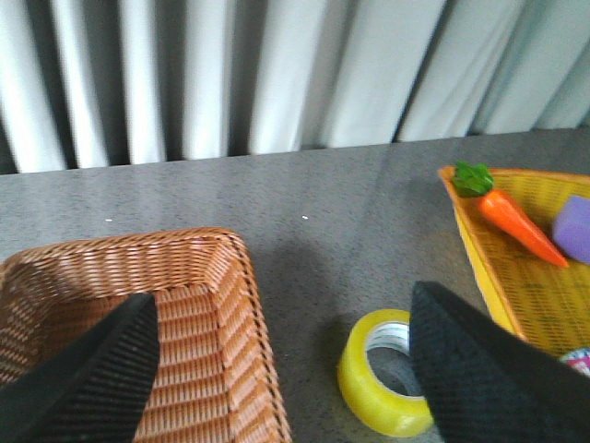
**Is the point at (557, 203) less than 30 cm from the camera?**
nope

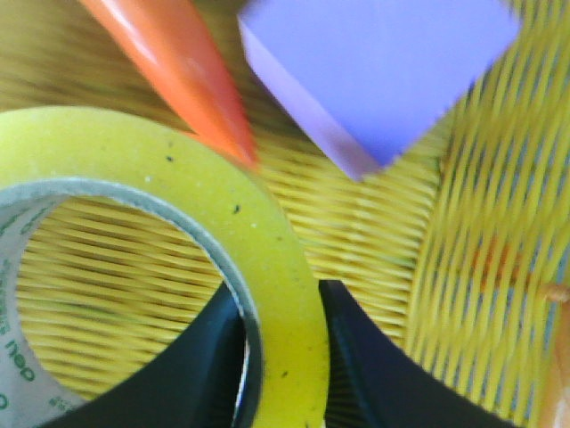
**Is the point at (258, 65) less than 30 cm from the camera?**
yep

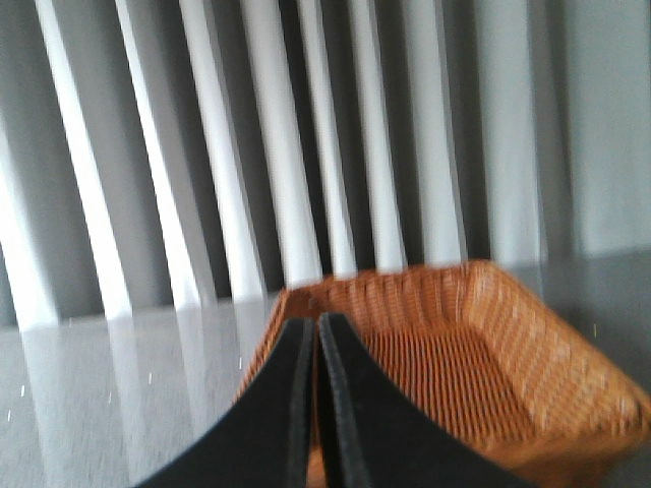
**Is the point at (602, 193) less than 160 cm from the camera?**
yep

